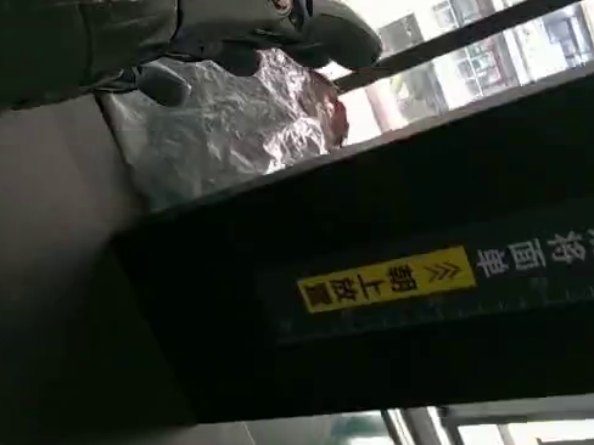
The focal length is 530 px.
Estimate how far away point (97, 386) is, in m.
0.288
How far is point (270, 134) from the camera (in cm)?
42.6
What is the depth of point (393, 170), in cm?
23.9
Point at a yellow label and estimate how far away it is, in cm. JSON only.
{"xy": [429, 274], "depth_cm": 24.4}
